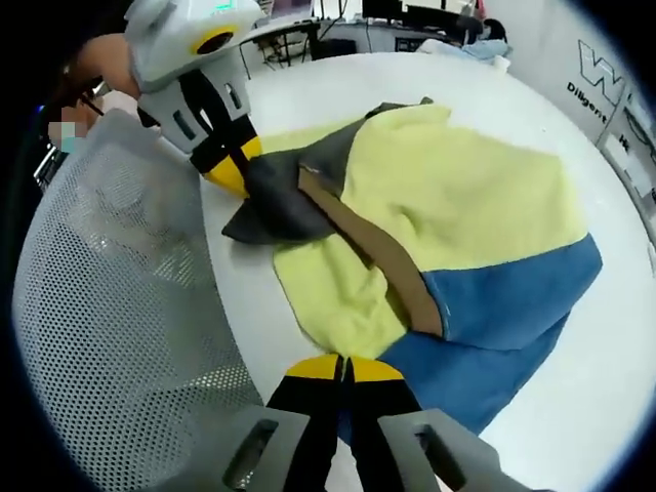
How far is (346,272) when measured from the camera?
0.464ft

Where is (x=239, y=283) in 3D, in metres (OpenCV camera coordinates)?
(-0.073, 0.020, 0.145)

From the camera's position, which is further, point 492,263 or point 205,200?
point 205,200

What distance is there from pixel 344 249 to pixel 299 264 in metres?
0.033

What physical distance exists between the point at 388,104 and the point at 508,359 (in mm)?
263

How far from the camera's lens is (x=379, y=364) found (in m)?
0.097

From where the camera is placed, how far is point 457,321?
11.7 cm

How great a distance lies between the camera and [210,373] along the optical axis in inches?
4.52

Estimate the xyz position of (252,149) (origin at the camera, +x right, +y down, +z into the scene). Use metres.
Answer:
(-0.073, -0.090, 0.156)

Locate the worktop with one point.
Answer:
[615, 379]

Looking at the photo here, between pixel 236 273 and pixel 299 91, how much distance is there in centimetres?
31.0

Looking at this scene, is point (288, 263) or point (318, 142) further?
point (318, 142)

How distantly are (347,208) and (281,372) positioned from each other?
0.123m

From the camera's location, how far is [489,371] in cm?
10.1

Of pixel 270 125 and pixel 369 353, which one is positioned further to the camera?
pixel 270 125

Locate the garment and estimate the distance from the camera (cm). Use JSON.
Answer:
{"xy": [451, 205], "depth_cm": 15.3}

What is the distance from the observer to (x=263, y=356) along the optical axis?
12.4 centimetres

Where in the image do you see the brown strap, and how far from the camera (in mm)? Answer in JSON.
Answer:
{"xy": [374, 251], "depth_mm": 140}

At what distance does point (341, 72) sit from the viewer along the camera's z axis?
315 millimetres

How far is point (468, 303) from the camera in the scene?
4.73 inches
